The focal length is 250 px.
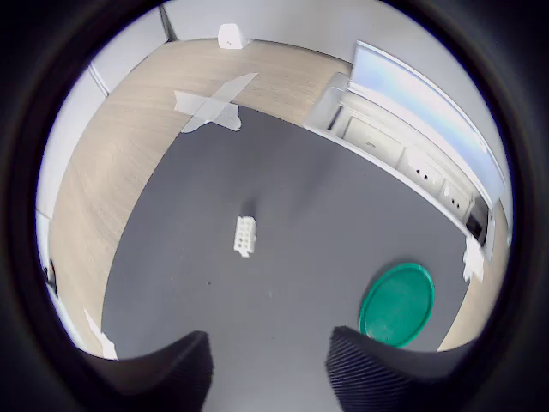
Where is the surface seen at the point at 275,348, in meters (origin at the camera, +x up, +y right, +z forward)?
(-0.115, -0.001, 0.174)

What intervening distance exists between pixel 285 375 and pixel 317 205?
159 mm

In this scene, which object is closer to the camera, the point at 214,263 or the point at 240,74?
the point at 214,263

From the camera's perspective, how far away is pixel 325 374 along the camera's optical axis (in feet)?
0.534

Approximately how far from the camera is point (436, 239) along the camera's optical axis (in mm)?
183

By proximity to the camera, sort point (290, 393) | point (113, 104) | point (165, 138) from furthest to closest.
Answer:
point (113, 104)
point (165, 138)
point (290, 393)

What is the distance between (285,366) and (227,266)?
105 mm

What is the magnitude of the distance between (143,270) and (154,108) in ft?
0.683

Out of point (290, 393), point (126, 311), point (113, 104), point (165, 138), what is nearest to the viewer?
point (290, 393)

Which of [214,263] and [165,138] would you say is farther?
[165,138]

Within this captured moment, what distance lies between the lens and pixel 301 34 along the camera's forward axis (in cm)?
21.1

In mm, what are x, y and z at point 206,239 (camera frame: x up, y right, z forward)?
(-23, -60, 200)

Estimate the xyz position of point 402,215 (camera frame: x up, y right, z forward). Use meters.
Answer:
(-0.002, 0.114, 0.193)

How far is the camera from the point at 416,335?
0.158m

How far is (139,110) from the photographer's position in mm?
255

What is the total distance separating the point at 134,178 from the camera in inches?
8.83

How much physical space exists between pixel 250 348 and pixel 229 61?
0.341m

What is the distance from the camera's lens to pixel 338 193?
0.663 ft

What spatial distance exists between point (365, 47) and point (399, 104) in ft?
0.279

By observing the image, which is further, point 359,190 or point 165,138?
point 165,138

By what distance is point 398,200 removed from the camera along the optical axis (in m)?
0.196

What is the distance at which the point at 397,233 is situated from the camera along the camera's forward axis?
18.9cm

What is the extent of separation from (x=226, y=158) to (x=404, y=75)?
0.218 meters
